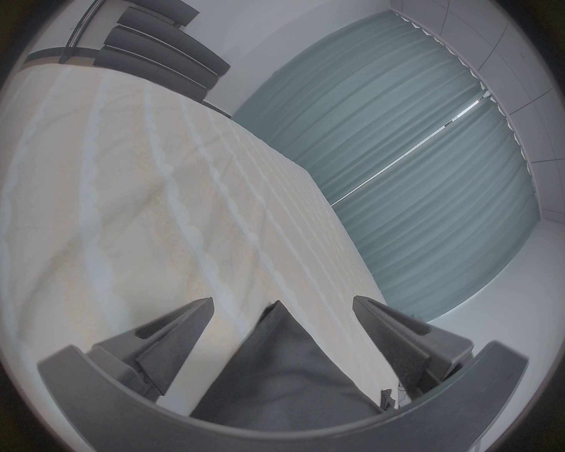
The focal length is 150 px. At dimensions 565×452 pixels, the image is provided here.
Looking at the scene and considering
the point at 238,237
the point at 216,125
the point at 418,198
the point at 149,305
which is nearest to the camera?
the point at 149,305

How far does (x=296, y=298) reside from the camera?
0.620 ft

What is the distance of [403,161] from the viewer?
3.555ft

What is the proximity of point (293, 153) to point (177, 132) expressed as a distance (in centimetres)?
152.0

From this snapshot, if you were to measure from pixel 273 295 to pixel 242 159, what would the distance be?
10.42 inches

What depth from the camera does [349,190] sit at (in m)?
1.327

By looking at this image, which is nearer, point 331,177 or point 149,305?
point 149,305

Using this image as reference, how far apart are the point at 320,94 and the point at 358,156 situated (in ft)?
2.760

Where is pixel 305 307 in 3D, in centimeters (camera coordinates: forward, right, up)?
(19.0, 3.2, -11.1)

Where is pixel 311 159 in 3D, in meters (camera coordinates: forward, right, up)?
(1.445, 0.304, 0.670)

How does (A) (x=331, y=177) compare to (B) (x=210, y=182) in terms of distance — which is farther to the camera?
(A) (x=331, y=177)

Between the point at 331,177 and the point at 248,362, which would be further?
the point at 331,177

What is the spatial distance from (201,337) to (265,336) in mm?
54

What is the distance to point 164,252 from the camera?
0.315 ft

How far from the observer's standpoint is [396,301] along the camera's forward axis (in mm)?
1235

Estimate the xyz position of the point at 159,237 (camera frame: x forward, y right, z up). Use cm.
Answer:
(9.7, -9.3, -0.9)

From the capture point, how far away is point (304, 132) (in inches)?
56.93

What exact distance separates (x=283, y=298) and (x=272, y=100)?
214.4cm

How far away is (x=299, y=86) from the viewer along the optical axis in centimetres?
137.7

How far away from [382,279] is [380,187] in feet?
2.876

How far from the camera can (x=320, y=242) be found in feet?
1.284

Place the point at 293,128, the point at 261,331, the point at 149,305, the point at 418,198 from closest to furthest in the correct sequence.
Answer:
the point at 149,305 → the point at 261,331 → the point at 418,198 → the point at 293,128

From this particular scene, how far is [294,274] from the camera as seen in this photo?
8.49 inches
